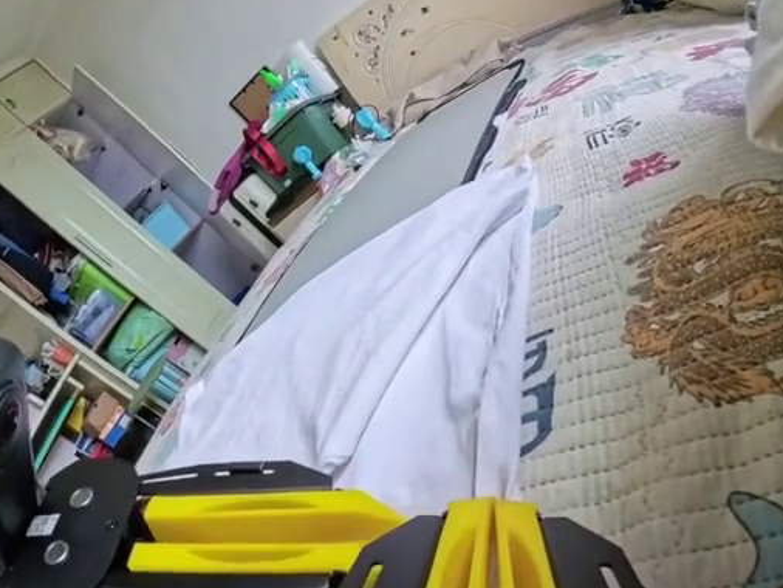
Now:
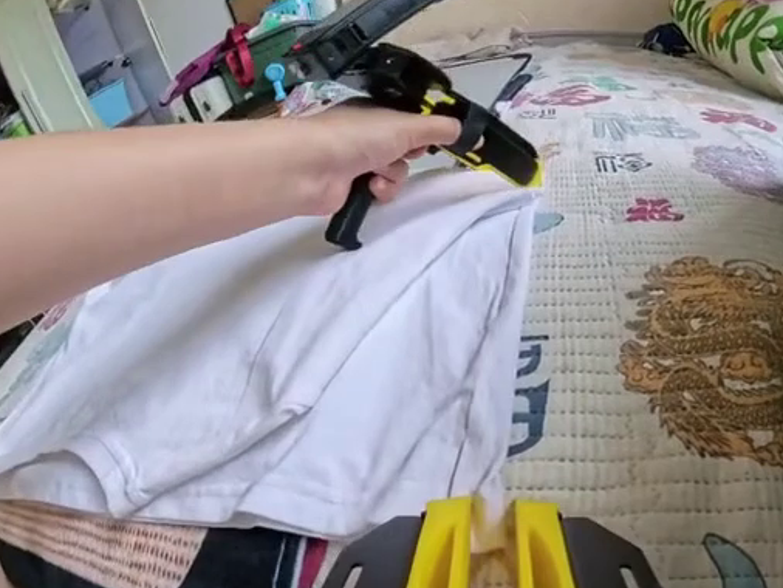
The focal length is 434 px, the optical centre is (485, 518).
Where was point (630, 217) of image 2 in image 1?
[627, 182]
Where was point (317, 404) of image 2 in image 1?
[356, 453]
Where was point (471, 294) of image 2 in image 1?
[481, 312]
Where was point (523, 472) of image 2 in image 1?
[535, 469]
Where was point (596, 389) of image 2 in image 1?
[603, 367]
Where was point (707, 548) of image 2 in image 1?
[733, 509]
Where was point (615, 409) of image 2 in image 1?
[623, 382]
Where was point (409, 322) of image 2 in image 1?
[431, 355]
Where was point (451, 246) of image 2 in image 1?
[462, 272]
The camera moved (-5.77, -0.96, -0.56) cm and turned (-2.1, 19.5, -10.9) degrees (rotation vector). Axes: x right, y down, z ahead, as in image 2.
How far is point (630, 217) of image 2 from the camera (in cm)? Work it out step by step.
In image 1: (627, 182)
Lens distortion: too large to triangulate
Depth by eye ~ 29.8 cm
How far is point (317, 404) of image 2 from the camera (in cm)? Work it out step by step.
In image 1: (356, 453)
Lens distortion: too large to triangulate
Depth by eye ~ 22.0 cm
